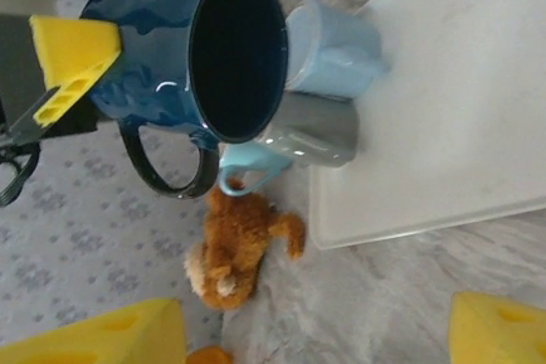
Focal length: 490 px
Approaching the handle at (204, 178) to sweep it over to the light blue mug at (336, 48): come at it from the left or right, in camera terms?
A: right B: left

B: left

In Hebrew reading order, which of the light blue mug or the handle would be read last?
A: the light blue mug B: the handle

B: the handle

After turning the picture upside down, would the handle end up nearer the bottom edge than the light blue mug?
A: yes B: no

B: no

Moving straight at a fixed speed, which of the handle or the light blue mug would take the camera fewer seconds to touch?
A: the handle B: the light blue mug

A: the handle

